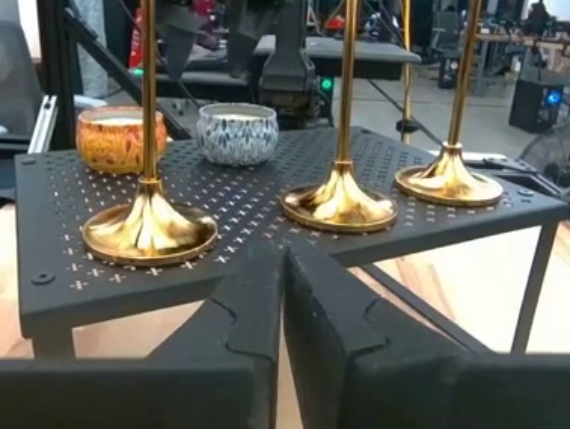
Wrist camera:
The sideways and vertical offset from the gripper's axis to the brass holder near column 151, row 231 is 5.0 cm left and 4.9 cm down.
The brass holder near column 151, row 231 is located 12.8 cm from the end effector's fingertips.
